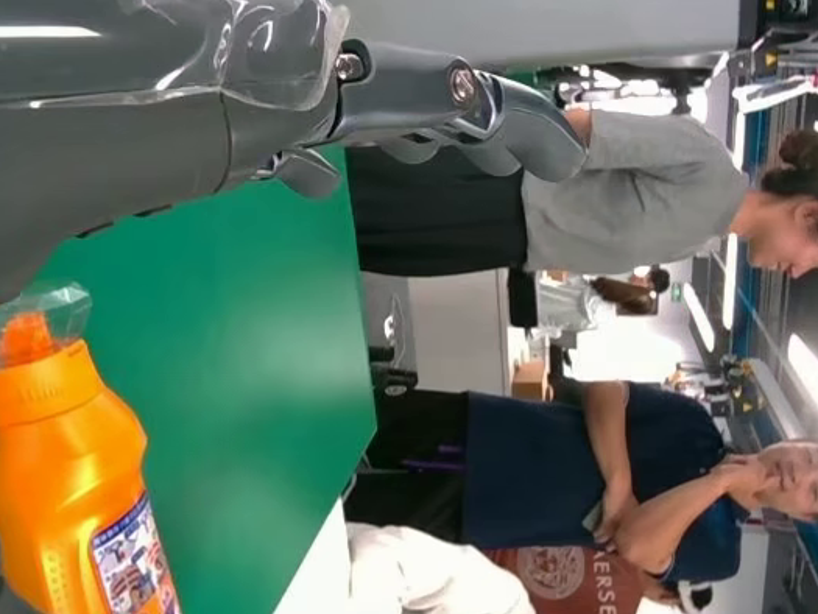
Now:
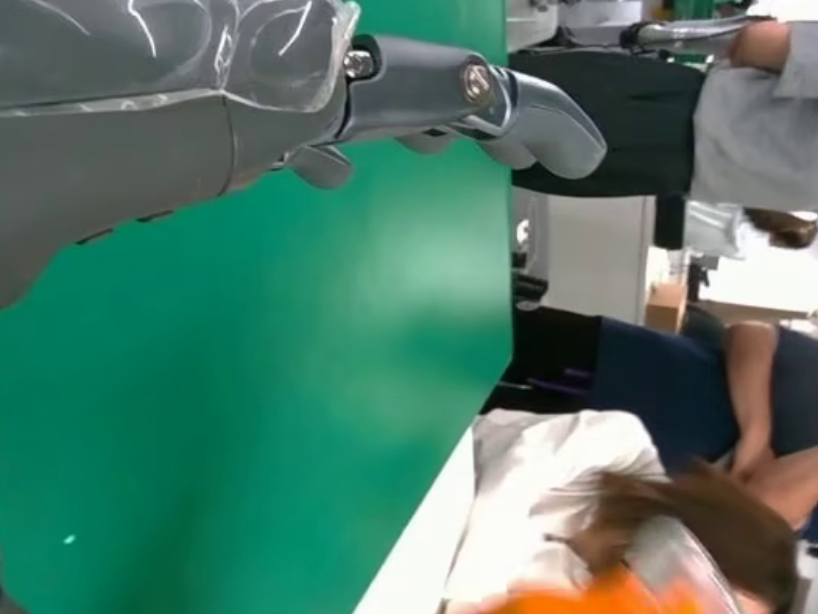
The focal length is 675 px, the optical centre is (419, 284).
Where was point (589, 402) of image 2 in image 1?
[464, 478]
